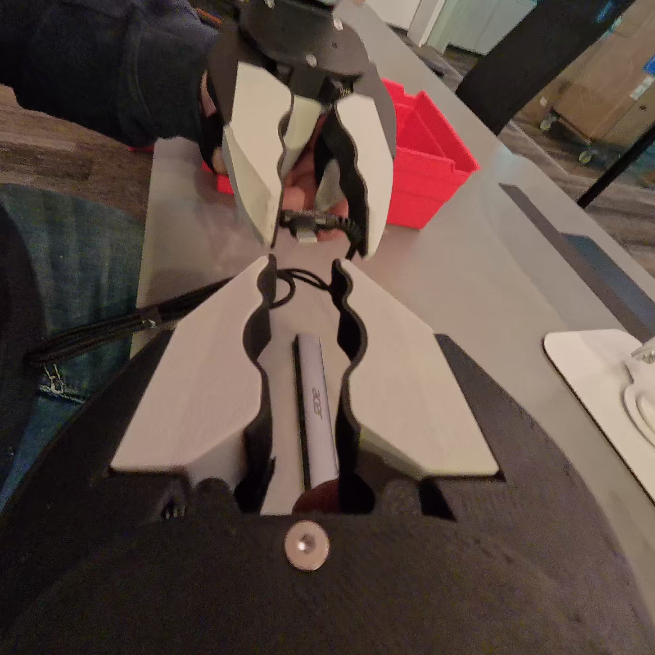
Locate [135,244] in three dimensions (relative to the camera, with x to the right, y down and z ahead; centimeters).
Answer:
(-19.8, -8.6, 35.2)

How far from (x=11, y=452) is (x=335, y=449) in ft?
0.67

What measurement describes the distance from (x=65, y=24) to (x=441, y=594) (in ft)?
1.15

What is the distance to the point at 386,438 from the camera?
7.1 centimetres

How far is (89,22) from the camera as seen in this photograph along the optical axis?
0.715 ft

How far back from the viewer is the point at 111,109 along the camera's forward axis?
0.822 ft

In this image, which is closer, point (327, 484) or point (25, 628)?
point (25, 628)

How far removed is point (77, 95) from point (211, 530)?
32.7 centimetres

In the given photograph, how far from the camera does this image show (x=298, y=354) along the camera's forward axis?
0.30 m

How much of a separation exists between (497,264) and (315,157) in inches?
14.26

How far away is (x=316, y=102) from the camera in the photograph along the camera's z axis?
0.636 ft

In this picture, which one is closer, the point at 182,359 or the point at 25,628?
the point at 25,628

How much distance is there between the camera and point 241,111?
5.93 inches

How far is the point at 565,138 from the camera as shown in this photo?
3626 mm

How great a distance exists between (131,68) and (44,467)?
0.27 metres

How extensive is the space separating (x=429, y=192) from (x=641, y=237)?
3.11 meters

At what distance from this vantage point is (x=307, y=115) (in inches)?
7.77

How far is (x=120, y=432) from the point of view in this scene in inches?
2.68

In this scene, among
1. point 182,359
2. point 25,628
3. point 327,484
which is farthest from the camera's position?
point 327,484

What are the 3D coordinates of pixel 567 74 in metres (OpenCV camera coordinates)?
(2.263, -2.417, 3.401)

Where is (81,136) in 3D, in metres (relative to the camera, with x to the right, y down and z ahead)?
(-1.031, -0.799, 1.378)

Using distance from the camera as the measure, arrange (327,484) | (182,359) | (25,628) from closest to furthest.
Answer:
(25,628) < (182,359) < (327,484)
